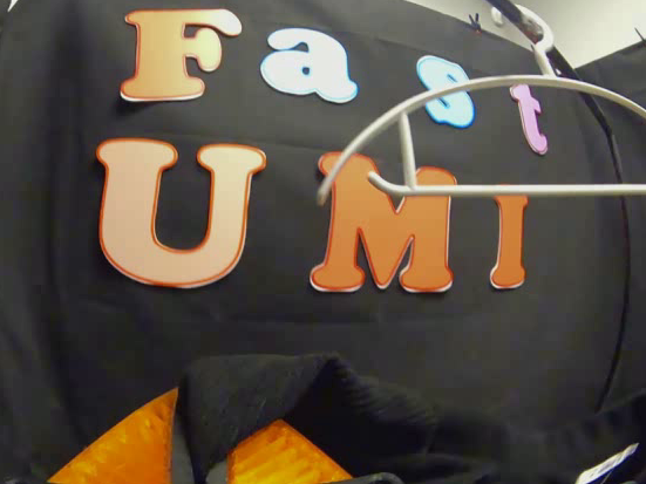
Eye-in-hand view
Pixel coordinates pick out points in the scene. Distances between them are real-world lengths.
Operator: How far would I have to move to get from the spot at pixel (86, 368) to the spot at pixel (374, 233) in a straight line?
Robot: 683 millimeters
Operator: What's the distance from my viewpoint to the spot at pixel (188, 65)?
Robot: 694 millimeters
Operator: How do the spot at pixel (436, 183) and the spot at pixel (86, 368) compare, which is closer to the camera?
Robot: the spot at pixel (86, 368)
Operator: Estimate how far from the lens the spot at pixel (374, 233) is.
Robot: 798 millimeters
